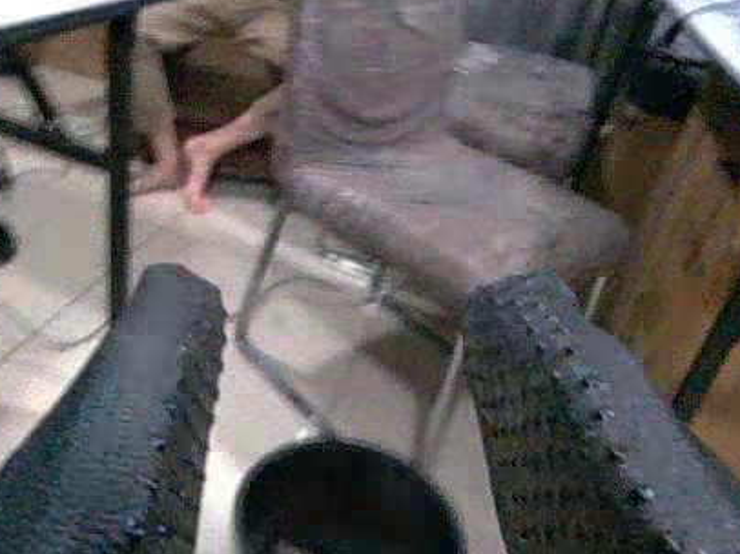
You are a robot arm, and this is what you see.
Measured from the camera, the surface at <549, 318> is 89 millimeters away.
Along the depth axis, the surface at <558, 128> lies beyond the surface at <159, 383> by 1313 millimeters.
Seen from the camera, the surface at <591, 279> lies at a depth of 1082 millimeters.
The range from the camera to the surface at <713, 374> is 824 millimeters.
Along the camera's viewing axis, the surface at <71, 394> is 69 millimeters out.
